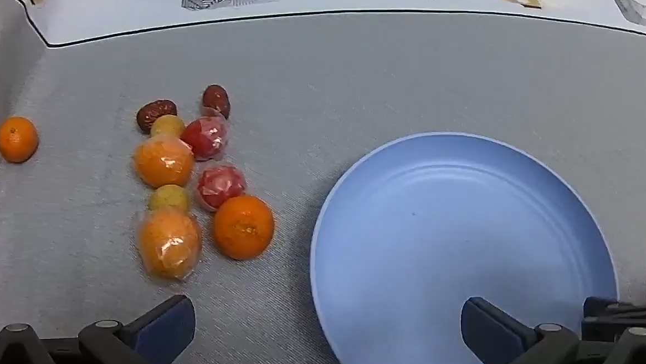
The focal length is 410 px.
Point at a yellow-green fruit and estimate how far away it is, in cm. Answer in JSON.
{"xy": [169, 196], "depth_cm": 24.1}
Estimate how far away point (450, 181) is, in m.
0.278
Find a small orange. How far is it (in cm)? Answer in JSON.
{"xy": [242, 221], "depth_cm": 22.8}
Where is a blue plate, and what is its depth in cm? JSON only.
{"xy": [433, 221], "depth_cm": 26.3}
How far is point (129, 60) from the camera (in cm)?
34.1
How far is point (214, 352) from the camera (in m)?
0.213
